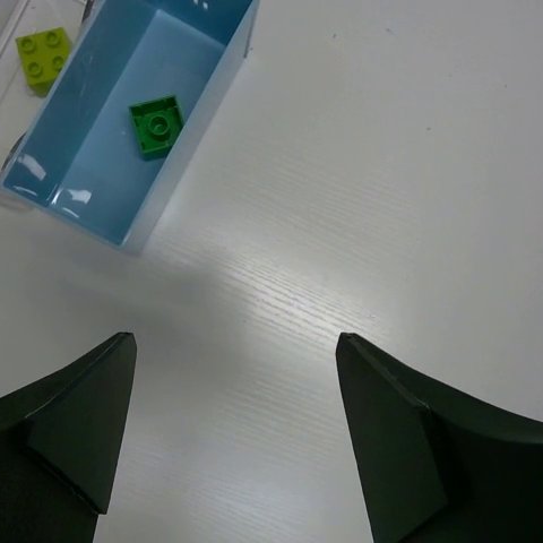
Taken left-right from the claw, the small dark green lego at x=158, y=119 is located 2.0 in to the left.
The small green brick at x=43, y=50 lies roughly 9.8 in from the fingertips.
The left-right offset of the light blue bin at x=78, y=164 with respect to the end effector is 4.2 in to the left.
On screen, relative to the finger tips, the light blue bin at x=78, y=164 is higher.
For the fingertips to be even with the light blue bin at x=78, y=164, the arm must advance 6.9 in.
